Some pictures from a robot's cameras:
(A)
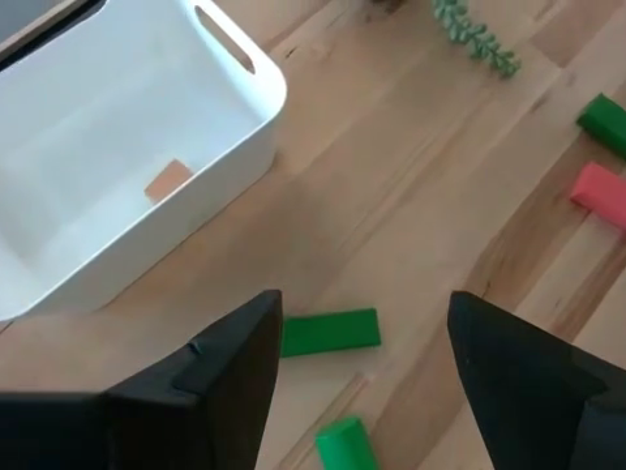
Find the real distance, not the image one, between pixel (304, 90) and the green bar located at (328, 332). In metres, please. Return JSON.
{"value_m": 0.181}

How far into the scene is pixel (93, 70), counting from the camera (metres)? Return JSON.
{"value_m": 0.293}

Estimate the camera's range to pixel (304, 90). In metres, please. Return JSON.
{"value_m": 0.323}

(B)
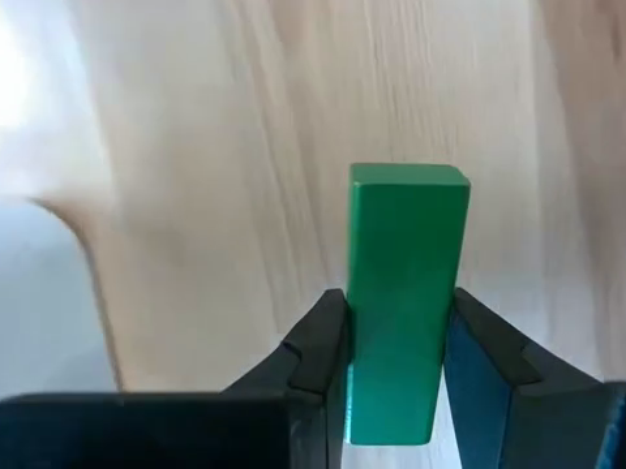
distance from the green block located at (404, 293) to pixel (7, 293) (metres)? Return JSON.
{"value_m": 0.153}

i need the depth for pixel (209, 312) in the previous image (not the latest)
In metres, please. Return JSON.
{"value_m": 0.280}

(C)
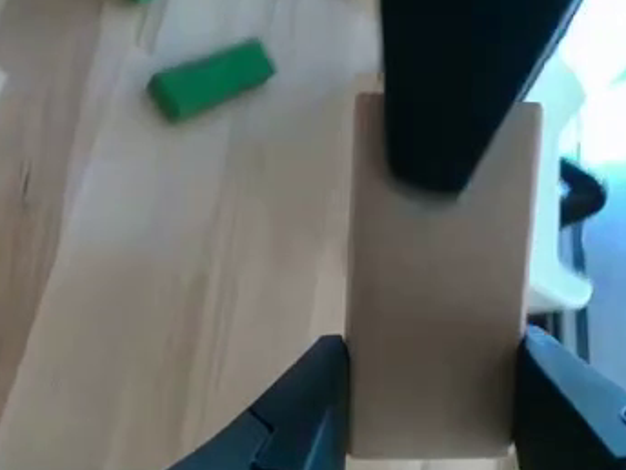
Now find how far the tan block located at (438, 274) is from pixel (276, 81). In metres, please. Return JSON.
{"value_m": 0.297}

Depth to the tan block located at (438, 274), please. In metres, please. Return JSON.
{"value_m": 0.100}

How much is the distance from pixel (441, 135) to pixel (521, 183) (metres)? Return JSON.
{"value_m": 0.018}

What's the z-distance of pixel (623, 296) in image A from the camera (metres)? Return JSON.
{"value_m": 0.293}

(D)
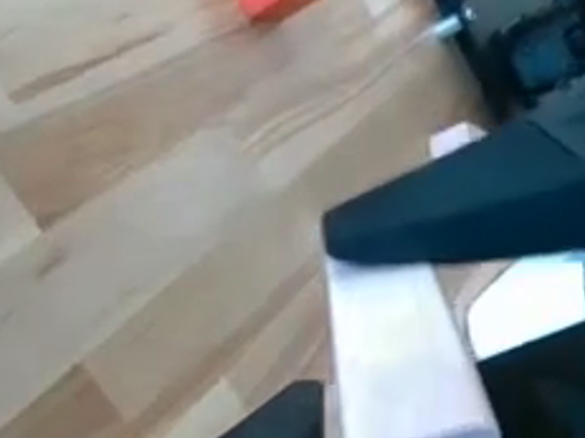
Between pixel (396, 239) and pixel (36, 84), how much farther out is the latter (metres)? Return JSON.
{"value_m": 0.207}

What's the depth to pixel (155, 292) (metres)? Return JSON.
{"value_m": 0.331}

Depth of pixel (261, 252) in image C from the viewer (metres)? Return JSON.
{"value_m": 0.333}

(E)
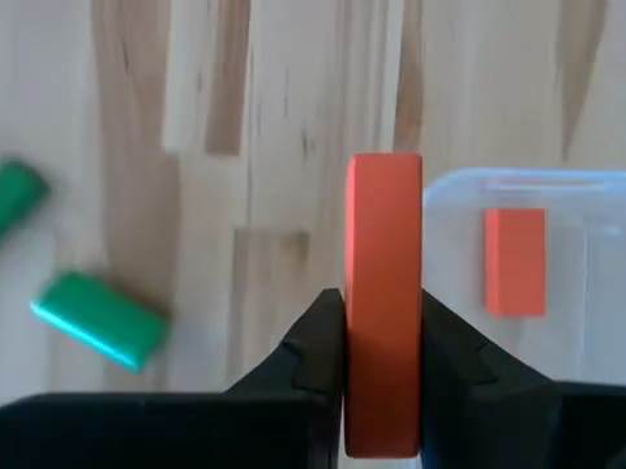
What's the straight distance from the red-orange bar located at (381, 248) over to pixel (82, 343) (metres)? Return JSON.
{"value_m": 0.227}

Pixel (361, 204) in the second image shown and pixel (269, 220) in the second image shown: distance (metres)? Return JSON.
{"value_m": 0.061}

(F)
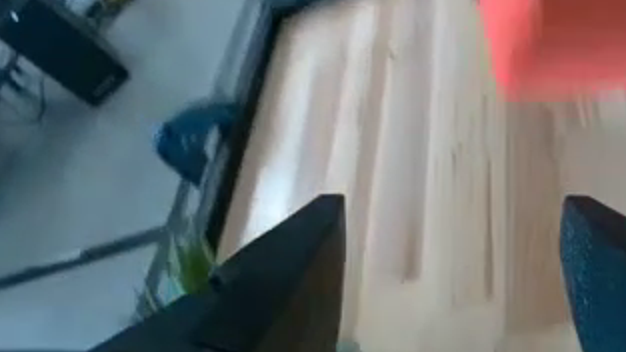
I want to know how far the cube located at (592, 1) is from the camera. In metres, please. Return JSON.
{"value_m": 0.093}

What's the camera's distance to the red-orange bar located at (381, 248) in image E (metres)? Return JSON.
{"value_m": 0.082}

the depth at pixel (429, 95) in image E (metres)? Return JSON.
{"value_m": 0.245}

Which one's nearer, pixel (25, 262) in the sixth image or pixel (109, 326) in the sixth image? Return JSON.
{"value": "pixel (109, 326) in the sixth image"}

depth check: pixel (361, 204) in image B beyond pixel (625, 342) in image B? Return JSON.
{"value": false}

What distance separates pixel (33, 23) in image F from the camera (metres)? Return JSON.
{"value_m": 3.382}

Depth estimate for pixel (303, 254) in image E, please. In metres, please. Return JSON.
{"value_m": 0.247}

